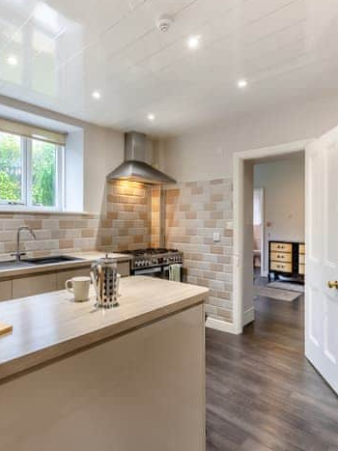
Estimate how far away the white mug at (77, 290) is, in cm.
131.8
